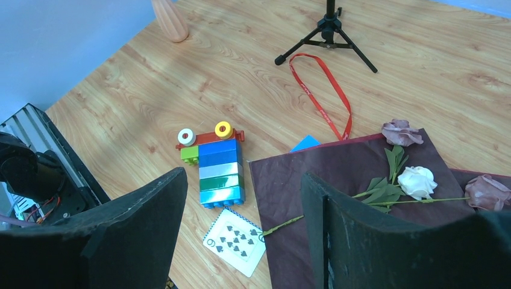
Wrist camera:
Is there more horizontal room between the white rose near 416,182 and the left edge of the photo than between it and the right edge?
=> yes
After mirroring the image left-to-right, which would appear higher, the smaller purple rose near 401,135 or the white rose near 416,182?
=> the smaller purple rose
